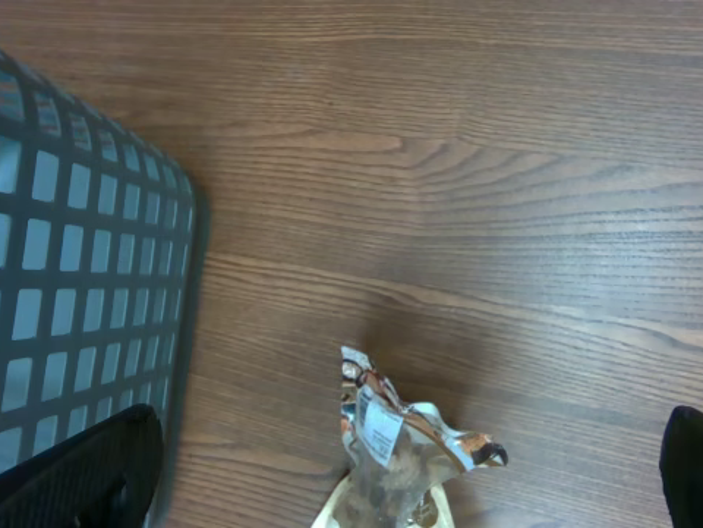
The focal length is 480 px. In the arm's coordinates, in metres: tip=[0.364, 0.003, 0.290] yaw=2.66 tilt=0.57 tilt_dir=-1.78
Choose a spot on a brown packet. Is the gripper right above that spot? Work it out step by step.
Brown packet: pixel (440, 453)
Spot straight below the gripper: (463, 339)
Gap right in the picture ~ -0.011 m
Gap up in the picture ~ -0.065 m
Picture right, in the arm's axes = (cos(yaw), sin(yaw)) = (cos(2.66), sin(2.66)) = (-0.886, 0.463)
Picture up, in the arm's axes = (-sin(yaw), cos(yaw)) = (-0.463, -0.886)
Move = gap right * picture right + gap up * picture up = -0.011 * (-0.886, 0.463) + (-0.065) * (-0.463, -0.886) = (0.040, 0.052) m
Target = tip + move = (0.364, 0.003) + (0.040, 0.052) = (0.404, 0.055) m
Length of the move = sqrt(0.040**2 + 0.052**2) = 0.066 m
Lined up (within 0.02 m)? 0.066 >= 0.02, so no
